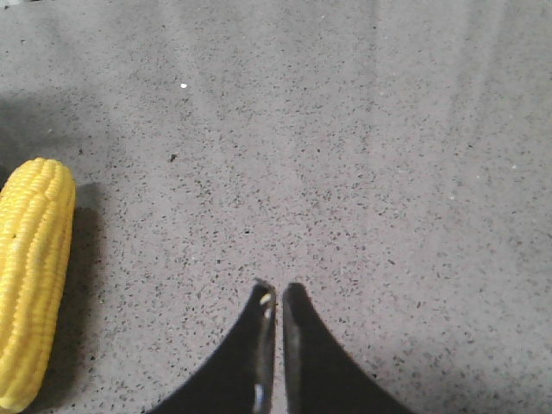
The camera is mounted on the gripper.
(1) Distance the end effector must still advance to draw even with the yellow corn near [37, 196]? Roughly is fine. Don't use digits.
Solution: six inches
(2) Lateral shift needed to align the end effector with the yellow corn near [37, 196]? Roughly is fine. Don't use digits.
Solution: left six inches
